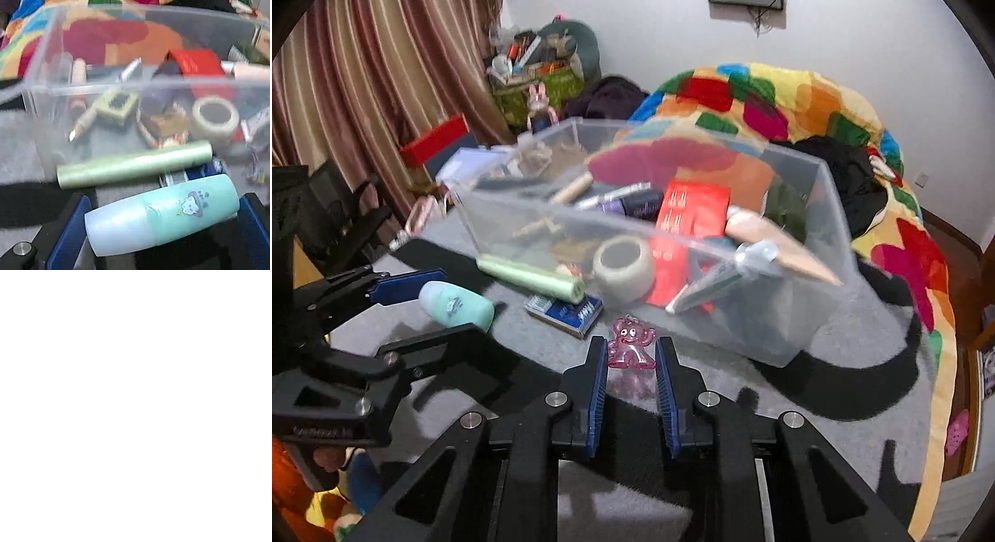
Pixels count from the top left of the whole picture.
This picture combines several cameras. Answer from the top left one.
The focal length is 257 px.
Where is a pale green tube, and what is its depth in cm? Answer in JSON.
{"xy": [136, 163], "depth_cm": 16.5}
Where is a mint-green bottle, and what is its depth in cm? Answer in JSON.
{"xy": [161, 220], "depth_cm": 10.2}
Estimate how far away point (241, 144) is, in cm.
20.1
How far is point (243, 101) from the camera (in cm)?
16.5
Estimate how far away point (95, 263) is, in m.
0.128
